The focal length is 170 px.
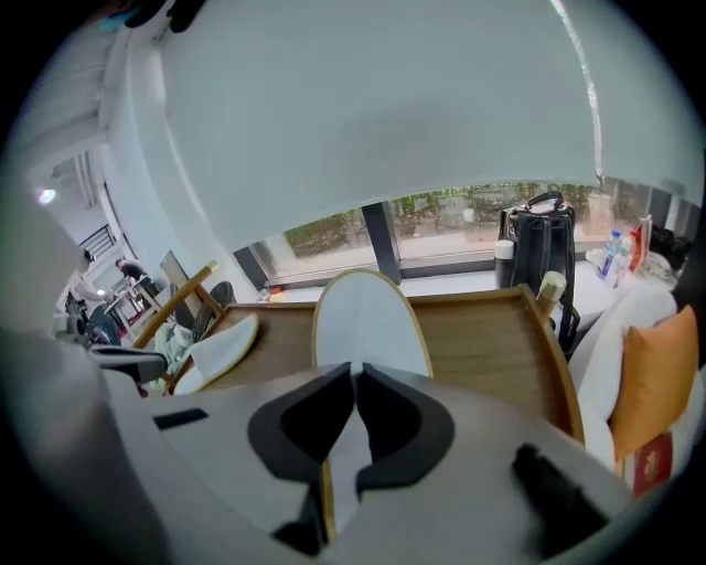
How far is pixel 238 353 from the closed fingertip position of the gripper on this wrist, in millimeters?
264

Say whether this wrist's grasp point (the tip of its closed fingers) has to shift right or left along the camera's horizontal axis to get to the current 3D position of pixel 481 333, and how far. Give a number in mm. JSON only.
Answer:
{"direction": "right", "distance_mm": 144}

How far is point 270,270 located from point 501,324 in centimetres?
131.6

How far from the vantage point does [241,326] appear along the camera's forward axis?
294 mm

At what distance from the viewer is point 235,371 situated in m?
0.238

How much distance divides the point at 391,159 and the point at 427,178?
0.116 meters

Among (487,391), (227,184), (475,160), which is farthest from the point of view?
(227,184)

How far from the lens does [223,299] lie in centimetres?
69.6

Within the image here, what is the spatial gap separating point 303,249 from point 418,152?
2.875ft

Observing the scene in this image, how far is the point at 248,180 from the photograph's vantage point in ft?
1.800

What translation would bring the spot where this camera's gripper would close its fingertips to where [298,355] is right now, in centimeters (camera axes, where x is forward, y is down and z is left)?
(11.9, 5.5, 7.8)

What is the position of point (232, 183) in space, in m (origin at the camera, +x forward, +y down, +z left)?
(0.576, -0.438, 0.554)

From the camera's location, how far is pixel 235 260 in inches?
37.25

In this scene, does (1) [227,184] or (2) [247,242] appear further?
(2) [247,242]

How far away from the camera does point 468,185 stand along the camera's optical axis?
0.382m

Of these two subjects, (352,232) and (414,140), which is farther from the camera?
(352,232)

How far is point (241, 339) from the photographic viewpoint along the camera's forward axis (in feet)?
0.887

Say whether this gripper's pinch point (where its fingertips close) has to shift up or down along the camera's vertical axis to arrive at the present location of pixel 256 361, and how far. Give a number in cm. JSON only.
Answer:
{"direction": "down", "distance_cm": 8.2}

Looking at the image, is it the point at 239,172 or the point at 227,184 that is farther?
the point at 227,184

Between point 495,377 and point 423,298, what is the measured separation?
12.4 cm

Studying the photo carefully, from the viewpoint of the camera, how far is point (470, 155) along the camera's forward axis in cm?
33.1

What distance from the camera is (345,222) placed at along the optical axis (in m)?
0.855

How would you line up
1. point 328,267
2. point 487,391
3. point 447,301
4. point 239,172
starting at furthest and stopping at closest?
point 328,267 > point 239,172 > point 447,301 > point 487,391

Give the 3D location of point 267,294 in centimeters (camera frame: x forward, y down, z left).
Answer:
(106.0, 8.3, 61.1)

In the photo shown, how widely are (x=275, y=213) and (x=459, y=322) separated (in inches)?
28.13

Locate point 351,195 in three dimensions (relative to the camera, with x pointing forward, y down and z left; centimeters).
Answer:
(50.1, -27.8, 1.7)

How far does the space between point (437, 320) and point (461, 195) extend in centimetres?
74.6
